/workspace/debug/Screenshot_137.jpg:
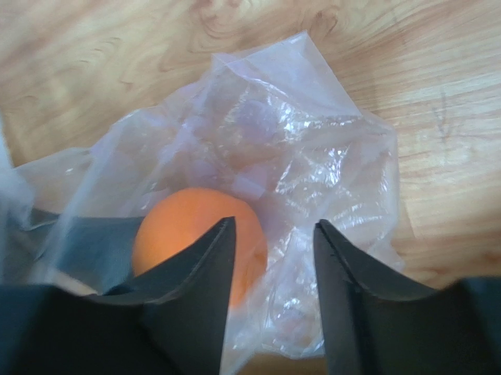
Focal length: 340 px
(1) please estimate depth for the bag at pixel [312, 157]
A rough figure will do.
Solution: Maybe 0.19m.
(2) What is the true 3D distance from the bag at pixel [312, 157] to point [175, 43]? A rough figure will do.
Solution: It's about 0.11m.
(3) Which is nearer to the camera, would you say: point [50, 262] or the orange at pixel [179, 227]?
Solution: The orange at pixel [179, 227], by the look of it.
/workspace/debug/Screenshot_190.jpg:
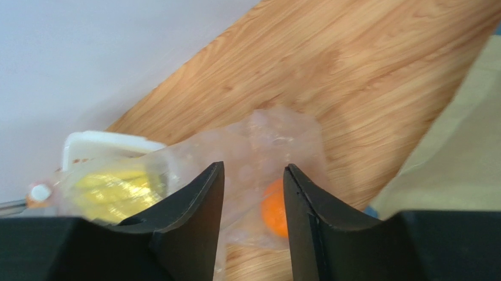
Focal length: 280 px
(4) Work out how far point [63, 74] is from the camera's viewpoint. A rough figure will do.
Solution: Somewhere near 0.39m.
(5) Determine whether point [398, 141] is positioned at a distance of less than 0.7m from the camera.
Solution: Yes
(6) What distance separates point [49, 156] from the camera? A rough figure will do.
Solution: Roughly 0.61m.
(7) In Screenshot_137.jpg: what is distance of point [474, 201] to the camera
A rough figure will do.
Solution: It's 0.17m away.
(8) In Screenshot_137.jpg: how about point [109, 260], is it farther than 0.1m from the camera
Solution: Yes
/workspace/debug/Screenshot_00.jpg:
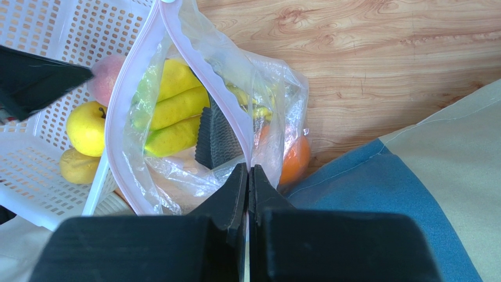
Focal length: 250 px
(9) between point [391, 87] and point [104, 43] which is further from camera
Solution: Farther: point [104, 43]
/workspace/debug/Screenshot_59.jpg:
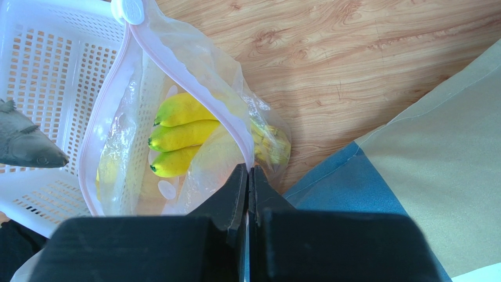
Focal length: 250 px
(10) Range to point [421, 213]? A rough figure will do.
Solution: Roughly 0.21m from the viewpoint.
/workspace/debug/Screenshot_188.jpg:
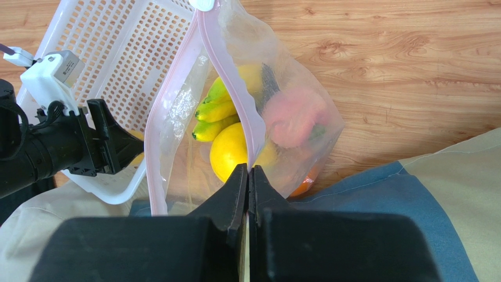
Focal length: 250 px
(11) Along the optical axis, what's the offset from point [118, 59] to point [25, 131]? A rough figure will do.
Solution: Depth difference is -0.24m.
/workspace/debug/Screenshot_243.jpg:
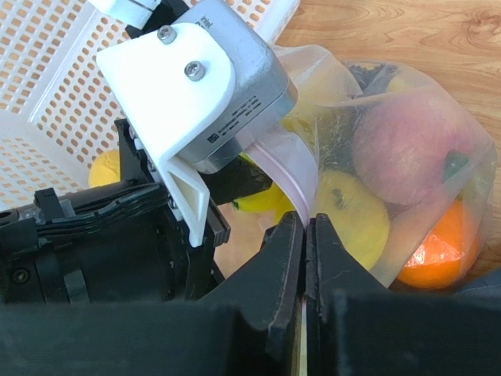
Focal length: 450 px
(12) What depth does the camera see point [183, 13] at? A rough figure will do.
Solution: About 0.15m.
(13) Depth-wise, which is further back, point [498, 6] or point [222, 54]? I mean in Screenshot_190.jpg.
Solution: It's point [222, 54].
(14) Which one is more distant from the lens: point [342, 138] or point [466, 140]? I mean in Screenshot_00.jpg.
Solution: Point [342, 138], it's more distant.
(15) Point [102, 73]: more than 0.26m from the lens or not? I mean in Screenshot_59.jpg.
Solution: Yes
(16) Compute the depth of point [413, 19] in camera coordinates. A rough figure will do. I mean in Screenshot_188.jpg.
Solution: 0.37m from the camera.
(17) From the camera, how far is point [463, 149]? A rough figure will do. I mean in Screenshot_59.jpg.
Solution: The camera is 0.21m from point [463, 149].
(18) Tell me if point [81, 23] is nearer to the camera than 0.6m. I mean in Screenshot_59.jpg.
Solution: Yes
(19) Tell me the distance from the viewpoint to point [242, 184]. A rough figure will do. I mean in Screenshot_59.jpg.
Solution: I'd say 0.11m.
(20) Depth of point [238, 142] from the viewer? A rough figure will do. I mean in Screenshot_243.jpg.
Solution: It's about 0.16m away.
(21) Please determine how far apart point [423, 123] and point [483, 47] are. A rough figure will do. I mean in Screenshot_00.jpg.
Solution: 0.14m
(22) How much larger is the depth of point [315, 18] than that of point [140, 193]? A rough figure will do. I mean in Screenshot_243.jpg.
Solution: By about 0.23m.
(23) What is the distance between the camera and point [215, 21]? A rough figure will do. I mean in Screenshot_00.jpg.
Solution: Maybe 0.36m.
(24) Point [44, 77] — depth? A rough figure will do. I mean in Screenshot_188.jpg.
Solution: The camera is 0.27m from point [44, 77].
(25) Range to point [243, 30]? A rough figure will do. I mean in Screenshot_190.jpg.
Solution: 0.43m, roughly.
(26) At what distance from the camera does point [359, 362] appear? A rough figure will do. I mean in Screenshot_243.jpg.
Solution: It's 0.03m away.
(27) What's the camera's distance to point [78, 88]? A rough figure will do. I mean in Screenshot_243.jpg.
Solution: 0.50m.
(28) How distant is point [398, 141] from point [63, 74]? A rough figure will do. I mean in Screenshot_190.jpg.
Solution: That's roughly 0.46m.
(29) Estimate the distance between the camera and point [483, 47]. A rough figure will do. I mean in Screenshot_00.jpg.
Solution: 0.30m.
